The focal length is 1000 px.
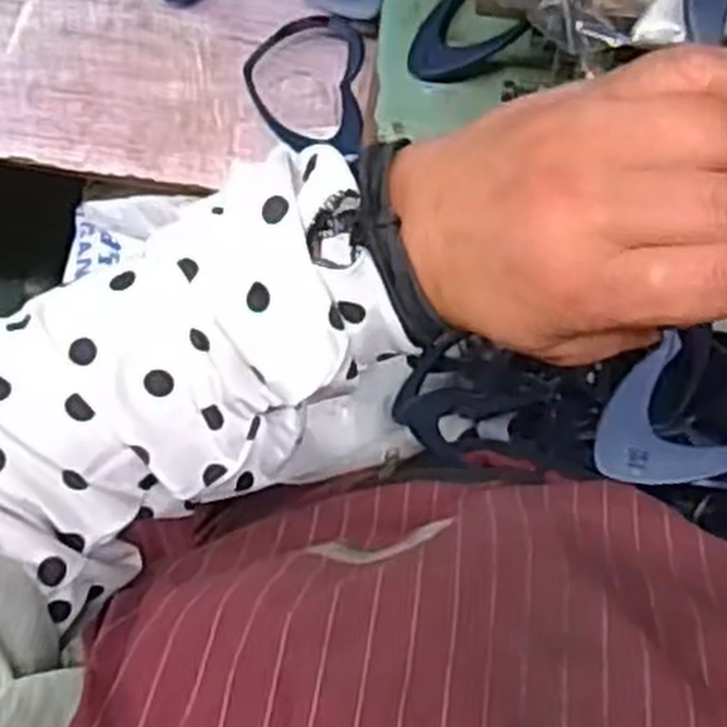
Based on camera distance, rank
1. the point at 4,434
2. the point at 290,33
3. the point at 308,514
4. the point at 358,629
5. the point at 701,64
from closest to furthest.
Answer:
the point at 701,64 → the point at 358,629 → the point at 4,434 → the point at 308,514 → the point at 290,33

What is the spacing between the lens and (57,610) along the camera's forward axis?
0.323 m

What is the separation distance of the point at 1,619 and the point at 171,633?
0.159ft

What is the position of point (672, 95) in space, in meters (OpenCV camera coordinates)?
(0.081, -0.070, 0.257)

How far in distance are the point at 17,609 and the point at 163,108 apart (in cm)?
26.8

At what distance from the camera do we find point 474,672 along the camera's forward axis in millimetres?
283

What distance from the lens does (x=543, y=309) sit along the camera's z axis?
265mm

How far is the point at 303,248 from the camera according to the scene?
0.981 feet

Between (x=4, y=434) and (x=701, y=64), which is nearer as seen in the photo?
(x=701, y=64)

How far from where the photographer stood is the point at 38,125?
493mm

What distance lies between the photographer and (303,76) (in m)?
0.483

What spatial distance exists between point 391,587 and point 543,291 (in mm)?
103

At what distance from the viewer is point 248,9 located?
0.479 m

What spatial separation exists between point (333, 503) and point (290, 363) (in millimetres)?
113

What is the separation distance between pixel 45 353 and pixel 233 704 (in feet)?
0.424

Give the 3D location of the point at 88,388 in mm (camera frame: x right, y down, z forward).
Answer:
(-86, 8, 320)

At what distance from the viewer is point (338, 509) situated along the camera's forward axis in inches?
15.86

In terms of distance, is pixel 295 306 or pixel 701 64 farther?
pixel 295 306

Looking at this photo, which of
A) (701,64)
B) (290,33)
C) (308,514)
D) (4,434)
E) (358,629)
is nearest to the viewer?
(701,64)

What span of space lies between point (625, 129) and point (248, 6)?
0.911 feet

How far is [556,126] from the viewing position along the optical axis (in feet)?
0.864

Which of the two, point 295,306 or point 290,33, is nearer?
point 295,306

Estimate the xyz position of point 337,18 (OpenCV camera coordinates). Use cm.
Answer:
(-1.1, -15.7, 45.7)
